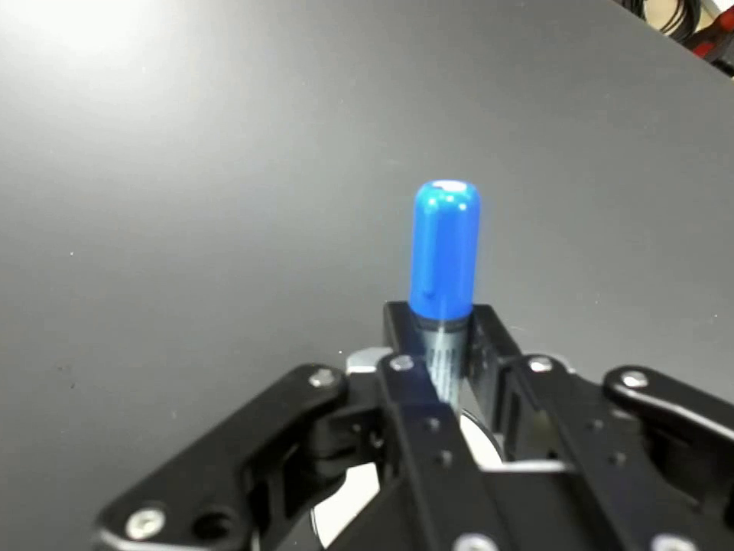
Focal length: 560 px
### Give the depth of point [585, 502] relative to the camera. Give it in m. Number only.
0.086

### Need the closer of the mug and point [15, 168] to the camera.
mug not found

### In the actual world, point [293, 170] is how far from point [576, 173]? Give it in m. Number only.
0.188

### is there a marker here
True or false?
true

